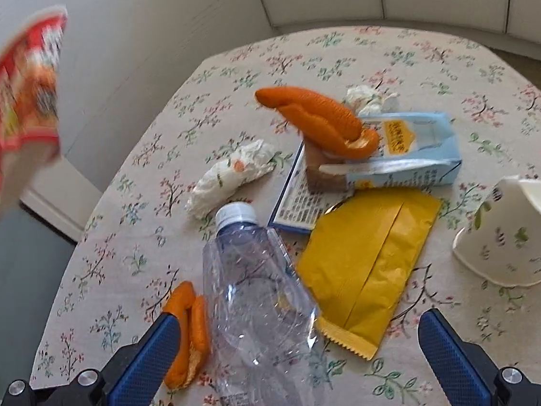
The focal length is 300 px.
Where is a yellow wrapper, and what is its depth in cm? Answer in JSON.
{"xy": [368, 261], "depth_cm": 18.6}
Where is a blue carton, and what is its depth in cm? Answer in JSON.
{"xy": [406, 155], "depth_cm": 20.3}
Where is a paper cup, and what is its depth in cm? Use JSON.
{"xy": [521, 237], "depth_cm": 12.6}
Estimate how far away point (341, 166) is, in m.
0.202
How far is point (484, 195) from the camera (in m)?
0.203
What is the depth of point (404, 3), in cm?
65.3
